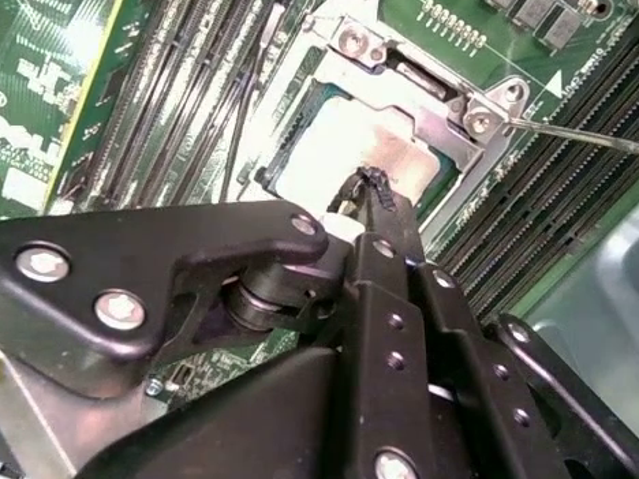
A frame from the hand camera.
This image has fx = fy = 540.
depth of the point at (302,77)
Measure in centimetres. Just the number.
16.7
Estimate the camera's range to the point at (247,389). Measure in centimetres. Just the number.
7.6
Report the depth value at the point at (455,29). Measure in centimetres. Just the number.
15.9
